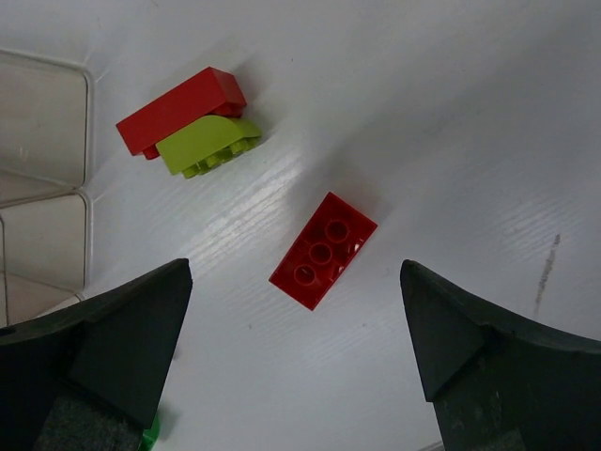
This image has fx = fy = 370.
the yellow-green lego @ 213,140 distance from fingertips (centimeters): 8.5
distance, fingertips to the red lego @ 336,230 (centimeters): 5.6
